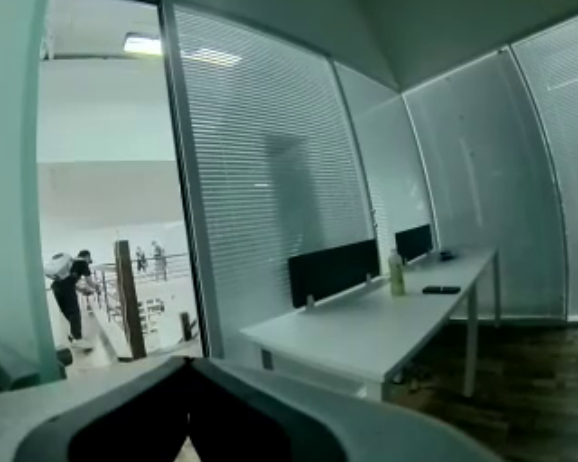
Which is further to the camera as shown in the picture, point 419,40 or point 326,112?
point 419,40

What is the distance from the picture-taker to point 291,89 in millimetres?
1508

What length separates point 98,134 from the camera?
2207mm

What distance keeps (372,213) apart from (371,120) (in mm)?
768

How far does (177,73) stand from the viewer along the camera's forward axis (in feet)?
3.262

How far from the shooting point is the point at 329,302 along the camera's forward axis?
53.93 inches

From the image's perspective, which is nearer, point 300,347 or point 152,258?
point 300,347

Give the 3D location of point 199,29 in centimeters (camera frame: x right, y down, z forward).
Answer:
(-37.5, -101.0, 111.2)

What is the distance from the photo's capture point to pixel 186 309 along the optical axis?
310.4 cm

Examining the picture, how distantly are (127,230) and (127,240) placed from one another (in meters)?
0.240

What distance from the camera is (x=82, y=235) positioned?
7.255ft

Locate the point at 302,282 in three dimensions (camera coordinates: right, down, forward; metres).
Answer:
(0.066, 0.235, 1.285)

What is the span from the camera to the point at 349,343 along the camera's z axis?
86.1 centimetres

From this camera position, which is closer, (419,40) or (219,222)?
(219,222)

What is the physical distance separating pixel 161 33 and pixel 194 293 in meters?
1.183

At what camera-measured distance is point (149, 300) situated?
9.140 ft

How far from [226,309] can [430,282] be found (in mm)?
1066
